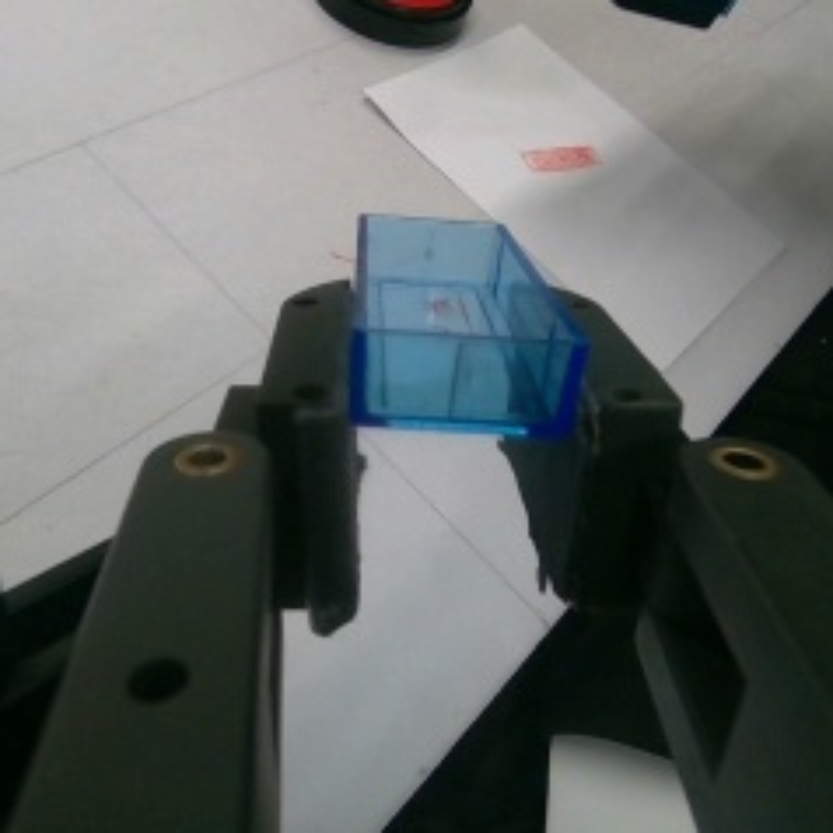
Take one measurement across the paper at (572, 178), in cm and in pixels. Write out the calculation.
Real span ≈ 14.7 cm
Edges: (437, 63), (722, 306)
Span in the image = √((722 - 437)² + (306 - 63)²) = 375 px
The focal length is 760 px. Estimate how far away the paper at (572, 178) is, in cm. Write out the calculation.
Distance = focal length × real span / span in the image = 760 × 14.7 / 375 = 29.8 cm
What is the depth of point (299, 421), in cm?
8.2
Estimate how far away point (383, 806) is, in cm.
16.7
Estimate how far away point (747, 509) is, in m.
0.073
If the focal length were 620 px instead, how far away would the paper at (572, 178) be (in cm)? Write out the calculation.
Distance = focal length × real span / span in the image = 620 × 14.7 / 375 = 24.3 cm
